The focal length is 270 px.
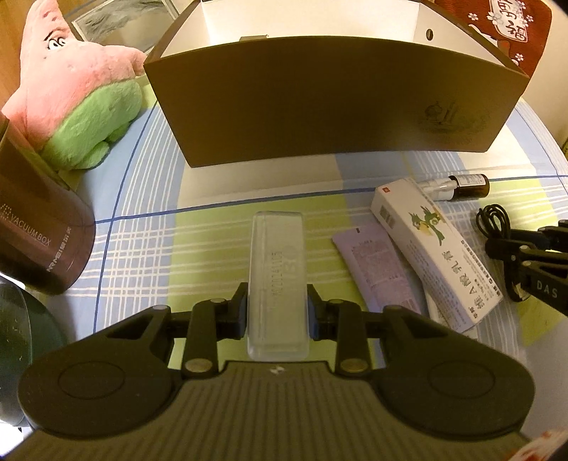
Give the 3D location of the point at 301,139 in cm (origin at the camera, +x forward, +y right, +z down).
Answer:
(22.2, 2.2, -7.6)

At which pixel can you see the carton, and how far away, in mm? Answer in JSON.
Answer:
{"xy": [437, 248], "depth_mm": 156}

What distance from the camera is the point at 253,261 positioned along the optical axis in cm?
13.8

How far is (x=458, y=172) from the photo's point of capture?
22.4cm

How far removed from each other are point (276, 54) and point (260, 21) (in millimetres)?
247

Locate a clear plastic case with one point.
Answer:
(277, 270)

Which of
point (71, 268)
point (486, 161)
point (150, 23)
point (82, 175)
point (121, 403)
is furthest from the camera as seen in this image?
point (150, 23)

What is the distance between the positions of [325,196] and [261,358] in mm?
145

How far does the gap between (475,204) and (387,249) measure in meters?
0.123

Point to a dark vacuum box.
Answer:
(39, 220)

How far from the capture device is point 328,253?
7.71 inches

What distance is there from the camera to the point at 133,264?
0.201 meters

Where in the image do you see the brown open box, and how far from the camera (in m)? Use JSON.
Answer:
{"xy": [320, 106], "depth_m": 0.189}

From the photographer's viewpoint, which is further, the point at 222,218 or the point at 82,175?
the point at 82,175

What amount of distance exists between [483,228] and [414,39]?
33.7cm

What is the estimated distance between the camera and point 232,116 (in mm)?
192

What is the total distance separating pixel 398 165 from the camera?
0.231 m

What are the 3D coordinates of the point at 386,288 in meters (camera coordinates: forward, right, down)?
(0.156, 0.070, 0.041)

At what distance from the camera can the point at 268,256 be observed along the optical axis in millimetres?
140

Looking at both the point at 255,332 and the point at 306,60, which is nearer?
the point at 255,332

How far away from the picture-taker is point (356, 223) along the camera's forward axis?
0.206 meters
